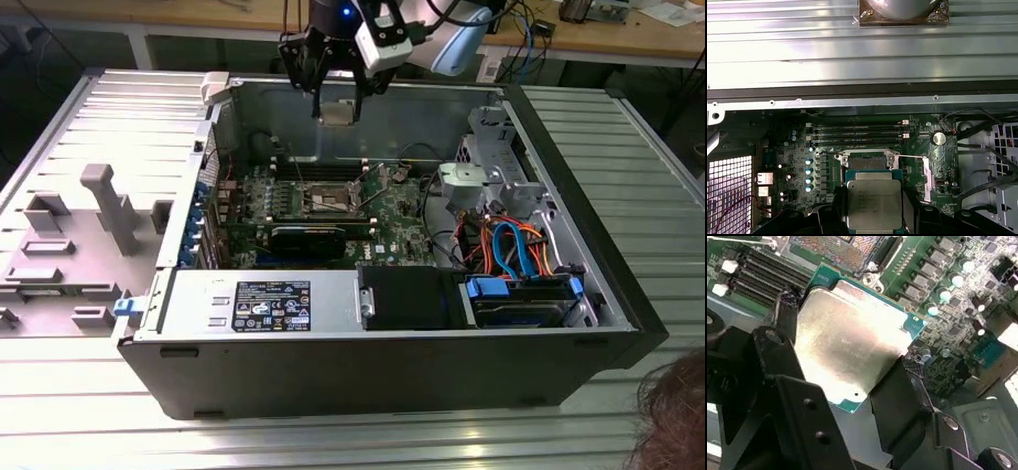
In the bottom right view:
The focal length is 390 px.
point <864, 305> range from camera	14.2 cm.
distance to point <987, 401> minus distance to point <722, 381>	20.7 cm.
point <982, 315> depth (from camera)	32.3 cm.
point <847, 313> depth	13.9 cm.
range point <847, 313> to point <864, 305>	0.8 cm.
